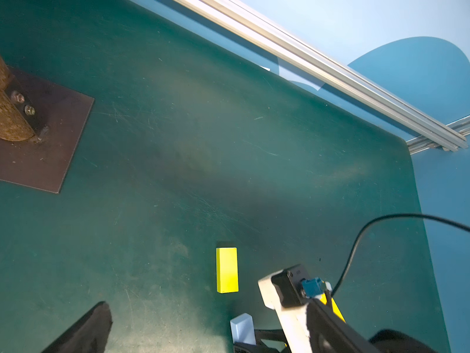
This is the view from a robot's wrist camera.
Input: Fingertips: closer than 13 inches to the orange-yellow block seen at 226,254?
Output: yes
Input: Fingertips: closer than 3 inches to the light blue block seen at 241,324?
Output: no
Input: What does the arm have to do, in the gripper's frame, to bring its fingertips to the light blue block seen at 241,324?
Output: right by 1.8 inches, down by 7.3 inches and forward by 3.8 inches
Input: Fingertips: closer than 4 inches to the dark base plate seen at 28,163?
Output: no
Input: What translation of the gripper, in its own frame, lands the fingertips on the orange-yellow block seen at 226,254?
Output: right by 1.0 inches, down by 5.1 inches and forward by 6.1 inches
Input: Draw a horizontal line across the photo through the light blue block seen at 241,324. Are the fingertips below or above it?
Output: above
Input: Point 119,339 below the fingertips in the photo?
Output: yes
